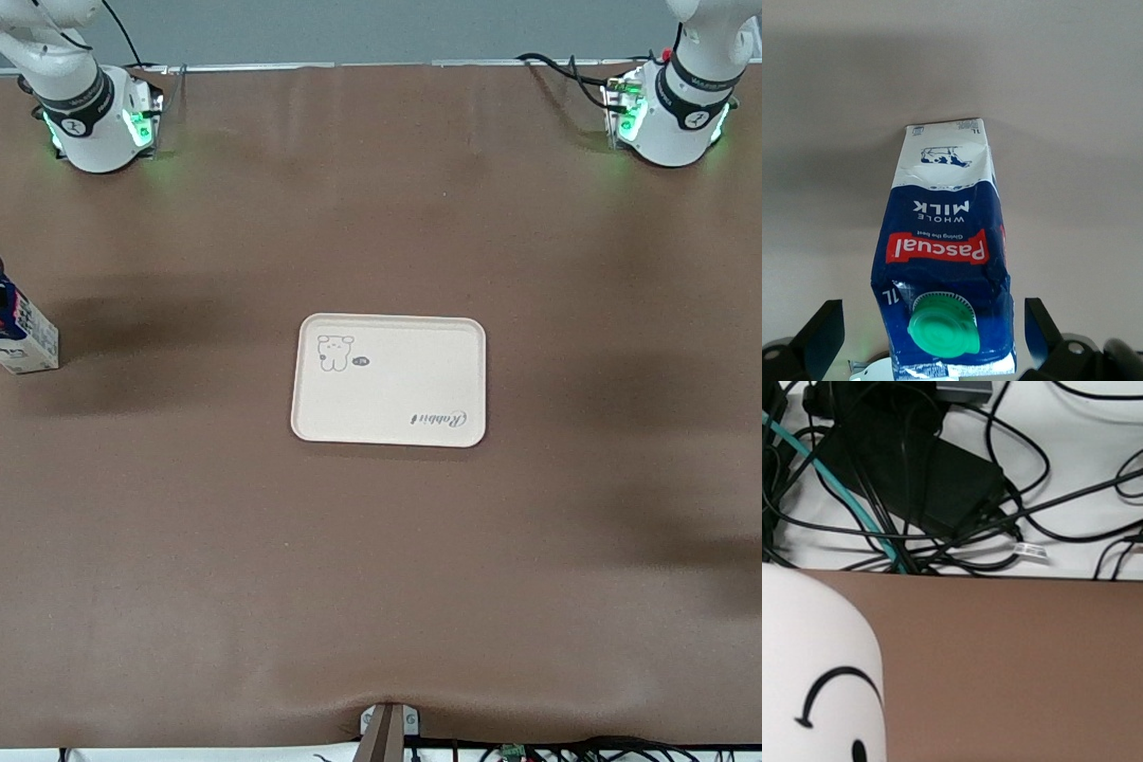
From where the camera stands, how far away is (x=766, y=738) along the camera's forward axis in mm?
107

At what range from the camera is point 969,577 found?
1.606ft

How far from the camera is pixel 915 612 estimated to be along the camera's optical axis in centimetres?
47.1

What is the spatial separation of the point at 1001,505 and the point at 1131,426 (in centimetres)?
16.4

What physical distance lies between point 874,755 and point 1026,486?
1.458ft

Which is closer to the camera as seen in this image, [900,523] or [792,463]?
[900,523]

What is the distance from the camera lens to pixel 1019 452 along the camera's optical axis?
56.9cm

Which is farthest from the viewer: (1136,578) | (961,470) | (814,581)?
(961,470)

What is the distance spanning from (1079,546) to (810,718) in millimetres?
420

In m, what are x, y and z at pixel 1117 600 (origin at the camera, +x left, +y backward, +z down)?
(-0.141, -0.461, 0.026)

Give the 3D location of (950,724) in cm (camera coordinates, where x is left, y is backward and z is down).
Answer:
(0.2, -41.7, 12.4)

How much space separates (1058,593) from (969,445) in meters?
0.20

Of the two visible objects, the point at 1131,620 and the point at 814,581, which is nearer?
the point at 814,581

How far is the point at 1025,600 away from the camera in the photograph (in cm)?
46.9

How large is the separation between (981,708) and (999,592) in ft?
0.35

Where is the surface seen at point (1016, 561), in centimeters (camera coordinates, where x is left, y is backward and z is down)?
(-6.0, -50.2, -0.9)

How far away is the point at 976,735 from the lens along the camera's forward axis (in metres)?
0.41

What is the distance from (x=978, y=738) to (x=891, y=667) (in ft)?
0.31

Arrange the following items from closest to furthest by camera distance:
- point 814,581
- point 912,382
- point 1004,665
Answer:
point 814,581 < point 1004,665 < point 912,382

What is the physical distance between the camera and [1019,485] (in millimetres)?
548

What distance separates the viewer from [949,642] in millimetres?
454

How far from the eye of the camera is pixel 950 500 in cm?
50.5
